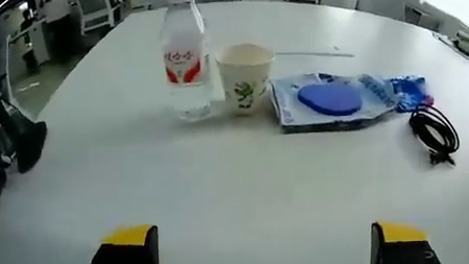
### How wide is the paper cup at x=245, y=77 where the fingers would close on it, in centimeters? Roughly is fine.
6

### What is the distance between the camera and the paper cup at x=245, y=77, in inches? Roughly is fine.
10

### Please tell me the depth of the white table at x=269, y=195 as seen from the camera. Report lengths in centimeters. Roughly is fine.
22

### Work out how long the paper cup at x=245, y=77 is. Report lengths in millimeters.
96

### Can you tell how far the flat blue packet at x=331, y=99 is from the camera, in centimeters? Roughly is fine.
32

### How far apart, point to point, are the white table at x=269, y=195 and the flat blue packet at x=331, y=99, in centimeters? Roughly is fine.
18

